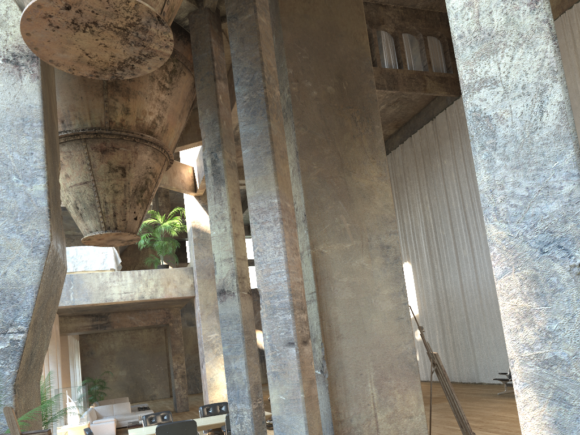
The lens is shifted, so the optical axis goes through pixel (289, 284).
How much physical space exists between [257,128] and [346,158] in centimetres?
139

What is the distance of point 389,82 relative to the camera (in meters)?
14.4

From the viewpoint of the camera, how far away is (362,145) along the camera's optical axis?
5.64 meters

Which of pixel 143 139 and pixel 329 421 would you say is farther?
pixel 143 139

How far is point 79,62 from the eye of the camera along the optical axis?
305 cm

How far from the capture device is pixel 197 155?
40.0 ft

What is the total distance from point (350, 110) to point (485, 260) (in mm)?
10251

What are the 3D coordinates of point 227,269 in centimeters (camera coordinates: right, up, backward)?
(-77, 19, -610)

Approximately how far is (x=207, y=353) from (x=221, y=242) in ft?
19.2

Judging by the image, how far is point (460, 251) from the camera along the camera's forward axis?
1559 cm

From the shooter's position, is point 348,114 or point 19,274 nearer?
point 19,274

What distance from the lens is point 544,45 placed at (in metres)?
1.69

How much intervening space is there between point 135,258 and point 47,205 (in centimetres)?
2403

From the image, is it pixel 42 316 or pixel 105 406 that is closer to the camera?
pixel 42 316

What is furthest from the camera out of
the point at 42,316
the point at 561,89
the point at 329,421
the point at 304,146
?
the point at 304,146

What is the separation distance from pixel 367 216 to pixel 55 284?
10.9 feet

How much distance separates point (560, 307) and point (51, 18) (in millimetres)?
2815

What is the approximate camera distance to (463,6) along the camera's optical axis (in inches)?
71.6

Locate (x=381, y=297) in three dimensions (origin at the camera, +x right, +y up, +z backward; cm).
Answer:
(99, -13, -540)

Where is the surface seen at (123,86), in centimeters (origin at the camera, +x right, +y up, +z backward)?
(-218, 259, -653)

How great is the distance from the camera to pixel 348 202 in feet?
17.9

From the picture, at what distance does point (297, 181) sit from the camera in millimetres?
5404

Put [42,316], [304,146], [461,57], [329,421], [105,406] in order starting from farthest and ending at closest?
1. [105,406]
2. [304,146]
3. [329,421]
4. [42,316]
5. [461,57]
